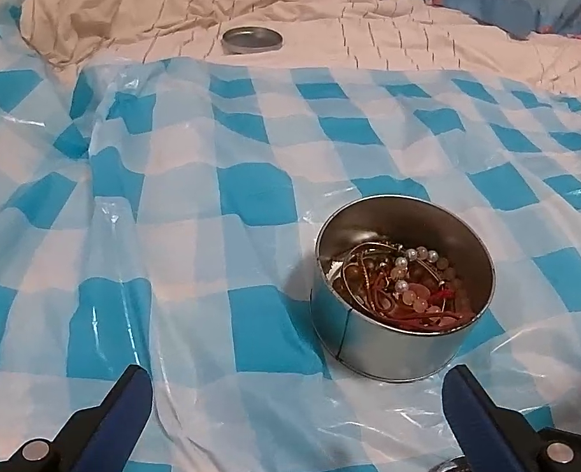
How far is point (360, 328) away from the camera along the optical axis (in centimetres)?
18.0

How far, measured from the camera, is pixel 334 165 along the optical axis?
0.329 meters

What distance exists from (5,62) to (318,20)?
0.584 meters

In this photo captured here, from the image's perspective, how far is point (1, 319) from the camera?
0.615 ft

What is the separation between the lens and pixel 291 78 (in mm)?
481

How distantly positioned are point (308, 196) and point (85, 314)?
6.81 inches

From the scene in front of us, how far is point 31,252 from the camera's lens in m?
0.224

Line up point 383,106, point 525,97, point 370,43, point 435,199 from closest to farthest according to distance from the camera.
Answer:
point 435,199, point 383,106, point 525,97, point 370,43

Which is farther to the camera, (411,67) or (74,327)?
(411,67)

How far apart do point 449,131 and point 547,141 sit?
178mm

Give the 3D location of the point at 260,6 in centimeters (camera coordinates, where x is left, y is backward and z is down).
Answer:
(6.3, -72.9, -48.8)

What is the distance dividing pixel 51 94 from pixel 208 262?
0.261m

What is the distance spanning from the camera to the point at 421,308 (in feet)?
0.663

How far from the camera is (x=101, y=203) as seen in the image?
22.3 centimetres

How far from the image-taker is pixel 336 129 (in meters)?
0.379

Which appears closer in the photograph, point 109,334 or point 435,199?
point 109,334

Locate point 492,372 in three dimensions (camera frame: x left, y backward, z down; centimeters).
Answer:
(-11.5, -19.2, 7.6)
